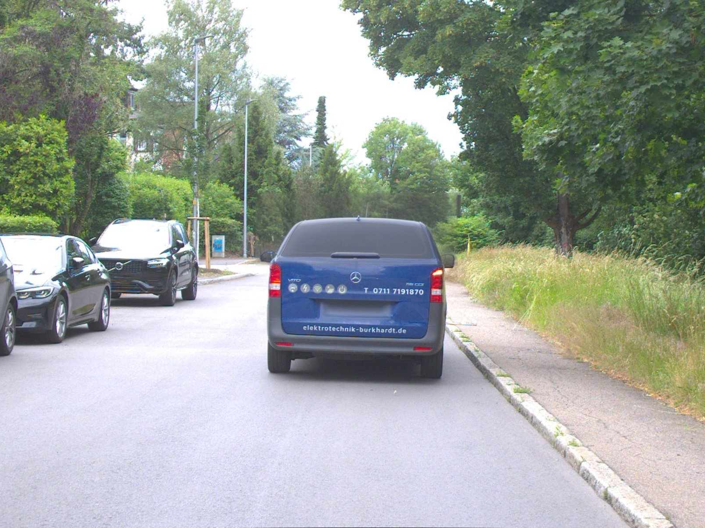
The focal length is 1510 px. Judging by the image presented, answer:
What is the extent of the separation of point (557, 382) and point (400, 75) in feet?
145

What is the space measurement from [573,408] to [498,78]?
40112 millimetres

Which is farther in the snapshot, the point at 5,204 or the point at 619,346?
the point at 5,204

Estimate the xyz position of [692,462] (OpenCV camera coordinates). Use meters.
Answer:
(2.27, 1.32, 10.06)

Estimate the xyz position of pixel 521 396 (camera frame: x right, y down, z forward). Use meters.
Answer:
(1.57, 1.22, 13.98)

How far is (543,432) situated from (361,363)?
131 inches

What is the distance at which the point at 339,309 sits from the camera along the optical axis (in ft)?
48.0

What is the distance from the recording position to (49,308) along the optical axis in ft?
62.9

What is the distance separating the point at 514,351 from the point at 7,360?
6.40 m

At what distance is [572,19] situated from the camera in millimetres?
16020

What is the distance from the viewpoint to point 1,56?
141 ft

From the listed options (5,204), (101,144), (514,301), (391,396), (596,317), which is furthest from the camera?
(101,144)

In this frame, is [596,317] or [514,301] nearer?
[596,317]

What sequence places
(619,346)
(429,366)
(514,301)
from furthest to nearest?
(514,301), (619,346), (429,366)

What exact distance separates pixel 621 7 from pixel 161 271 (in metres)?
15.9

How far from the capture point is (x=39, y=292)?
63.9ft

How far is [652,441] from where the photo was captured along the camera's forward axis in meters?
11.0

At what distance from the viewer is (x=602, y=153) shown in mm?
17173

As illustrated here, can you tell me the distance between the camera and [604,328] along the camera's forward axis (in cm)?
1823

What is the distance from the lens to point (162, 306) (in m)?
30.1

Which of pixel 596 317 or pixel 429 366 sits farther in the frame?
pixel 596 317

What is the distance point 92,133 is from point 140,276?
16.8 m

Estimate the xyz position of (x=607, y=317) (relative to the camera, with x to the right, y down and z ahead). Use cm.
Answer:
(313, 65, 1849)
